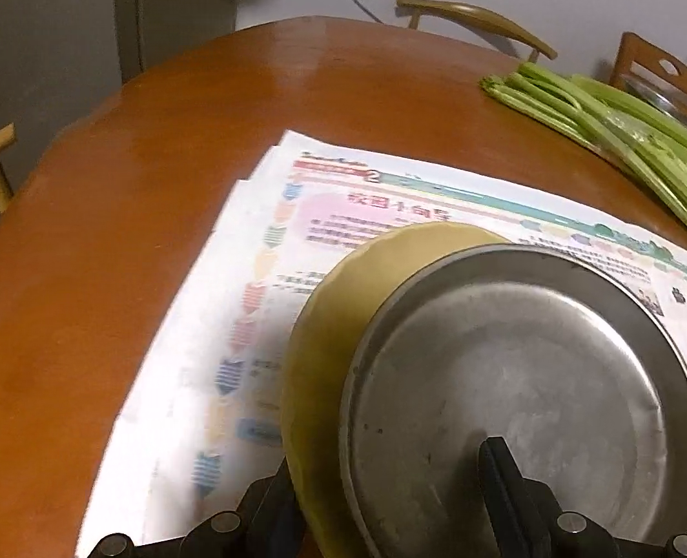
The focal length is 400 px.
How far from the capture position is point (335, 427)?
103 millimetres

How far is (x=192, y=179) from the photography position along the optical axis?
23.1cm

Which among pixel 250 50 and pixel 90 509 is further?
pixel 250 50

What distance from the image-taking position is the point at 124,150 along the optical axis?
0.251 m

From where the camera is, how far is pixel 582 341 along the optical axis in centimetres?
12.7

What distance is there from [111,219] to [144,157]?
0.206 feet

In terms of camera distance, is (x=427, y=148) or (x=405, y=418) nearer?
(x=405, y=418)

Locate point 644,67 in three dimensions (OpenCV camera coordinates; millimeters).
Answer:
(849, -698, 826)

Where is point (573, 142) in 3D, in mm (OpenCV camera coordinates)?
(230, -153, 349)

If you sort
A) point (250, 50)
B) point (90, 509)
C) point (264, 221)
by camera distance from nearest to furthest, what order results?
point (90, 509), point (264, 221), point (250, 50)

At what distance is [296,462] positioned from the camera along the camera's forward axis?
94mm

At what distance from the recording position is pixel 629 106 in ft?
1.261

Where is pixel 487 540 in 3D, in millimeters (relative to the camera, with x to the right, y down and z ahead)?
(42, 78, 95)

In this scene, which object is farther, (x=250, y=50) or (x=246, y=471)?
(x=250, y=50)

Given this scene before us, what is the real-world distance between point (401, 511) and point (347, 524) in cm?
1.8

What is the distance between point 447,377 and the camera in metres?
0.120

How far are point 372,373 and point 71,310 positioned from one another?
0.506ft

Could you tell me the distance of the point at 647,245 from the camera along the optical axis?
0.825 feet

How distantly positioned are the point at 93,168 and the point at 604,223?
37.5cm

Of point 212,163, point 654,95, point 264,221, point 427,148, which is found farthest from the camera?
point 654,95

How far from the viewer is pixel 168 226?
20.4cm

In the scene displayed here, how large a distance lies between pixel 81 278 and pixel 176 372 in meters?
0.085

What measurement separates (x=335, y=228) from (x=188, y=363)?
0.339ft
